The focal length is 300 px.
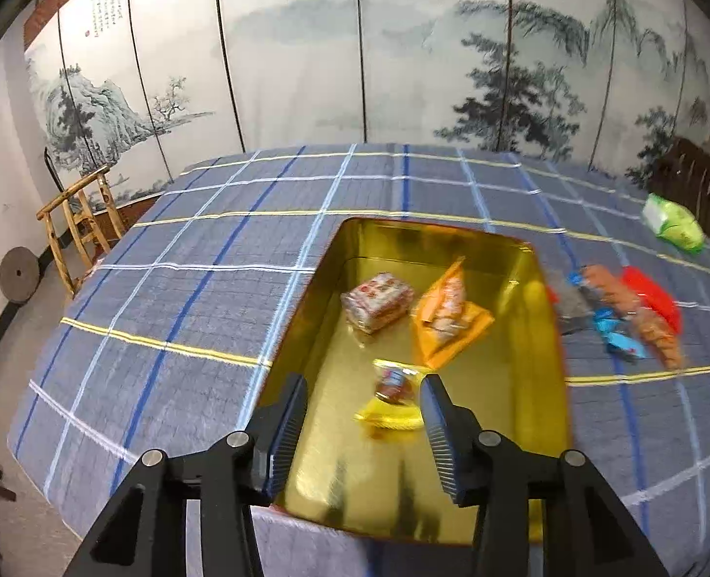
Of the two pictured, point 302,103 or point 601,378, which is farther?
point 302,103

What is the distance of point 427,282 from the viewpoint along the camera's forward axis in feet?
0.89

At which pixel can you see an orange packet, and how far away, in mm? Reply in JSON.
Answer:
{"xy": [447, 310], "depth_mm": 207}

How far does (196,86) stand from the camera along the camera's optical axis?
0.89 metres

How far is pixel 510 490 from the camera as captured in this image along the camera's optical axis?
5.1 cm

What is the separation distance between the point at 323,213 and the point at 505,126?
0.92 metres

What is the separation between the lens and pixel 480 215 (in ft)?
1.16

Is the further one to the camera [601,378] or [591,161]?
[591,161]

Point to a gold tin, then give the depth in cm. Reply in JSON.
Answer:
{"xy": [528, 315], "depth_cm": 22.3}

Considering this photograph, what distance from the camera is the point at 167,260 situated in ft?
1.09

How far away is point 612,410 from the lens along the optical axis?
16.2 cm

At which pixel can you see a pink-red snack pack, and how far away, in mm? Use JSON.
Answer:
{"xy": [377, 301], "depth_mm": 227}

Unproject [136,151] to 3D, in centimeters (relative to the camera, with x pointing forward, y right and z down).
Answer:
(110.0, -109.7, -70.3)

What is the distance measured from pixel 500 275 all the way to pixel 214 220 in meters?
0.37

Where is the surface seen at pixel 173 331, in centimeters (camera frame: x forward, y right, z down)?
(25.0, -17.6, 3.9)

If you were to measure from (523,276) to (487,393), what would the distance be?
4.56 inches

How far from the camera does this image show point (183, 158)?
3.737ft

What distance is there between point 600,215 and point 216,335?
56.7 centimetres

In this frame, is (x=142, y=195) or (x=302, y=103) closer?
(x=302, y=103)

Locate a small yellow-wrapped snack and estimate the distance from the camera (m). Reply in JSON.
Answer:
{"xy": [394, 393], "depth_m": 0.173}

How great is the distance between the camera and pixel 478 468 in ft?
0.21
